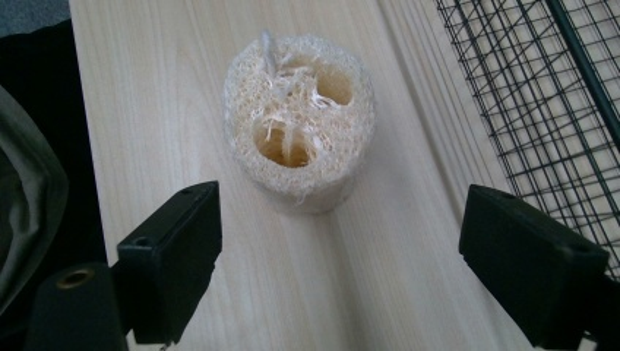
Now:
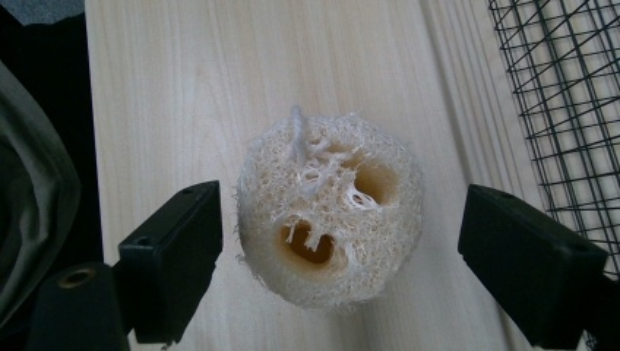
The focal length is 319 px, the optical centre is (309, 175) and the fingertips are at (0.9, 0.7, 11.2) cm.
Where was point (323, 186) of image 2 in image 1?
[291, 91]
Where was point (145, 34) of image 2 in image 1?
[127, 20]
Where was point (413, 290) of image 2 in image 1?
[385, 215]
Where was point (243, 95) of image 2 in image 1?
[220, 65]
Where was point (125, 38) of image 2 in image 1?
[108, 25]
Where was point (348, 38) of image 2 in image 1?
[309, 10]
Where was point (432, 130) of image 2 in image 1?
[388, 80]
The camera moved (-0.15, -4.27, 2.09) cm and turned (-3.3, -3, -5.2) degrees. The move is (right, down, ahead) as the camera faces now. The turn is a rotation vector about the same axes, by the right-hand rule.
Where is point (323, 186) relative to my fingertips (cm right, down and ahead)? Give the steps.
Match in image 1: (291, 91)
Lens distortion: small
With the camera's turn undone = (291, 91) rotated by (3.3, 3, 5.2) degrees = (316, 71)
Shift in y = 71 - 186 = -115 px
Pixels from centre = 71 - 175 = -104 px
Depth = (focal length · move down - pixels from centre · move ahead) / shift = (319 · (-4.27) - (-104) · 2.09) / (-115) = (-1362.13 - (-217.36)) / (-115) = -1144.77 / (-115) = 10.0 cm
Right of the camera = (x - centre x) · depth / focal length = (323 - 309) · 10.0 / 319 = 0.4 cm
Down from the camera = (y - centre y) · depth / focal length = (186 - 175) · 10.0 / 319 = 0.3 cm
Offset = (right, down, depth) - fingertips = (0.4, 0.3, 10.0) - (0.9, 0.7, 11.2) = (-0.5, -0.4, -1.2) cm
Between the fingers? yes
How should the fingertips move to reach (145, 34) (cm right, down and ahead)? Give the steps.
Match in image 1: (127, 20)
Lens distortion: small
With the camera's turn undone = (127, 20) rotated by (3.3, 3, 5.2) degrees = (159, -14)
Shift in y = -14 - 34 = -48 px
Pixels from centre = -14 - 175 = -189 px
Depth = (focal length · move down - pixels from centre · move ahead) / shift = (319 · (-4.27) - (-189) · 2.09) / (-48) = (-1362.13 - (-395.01)) / (-48) = -967.12 / (-48) = 20.1 cm
Right of the camera = (x - centre x) · depth / focal length = (145 - 309) · 20.1 / 319 = -10.3 cm
Down from the camera = (y - centre y) · depth / focal length = (34 - 175) · 20.1 / 319 = -8.9 cm
Offset = (right, down, depth) - fingertips = (-10.3, -8.9, 20.1) - (0.9, 0.7, 11.2) = (-11.2, -9.6, 8.9) cm
Between the fingers? no
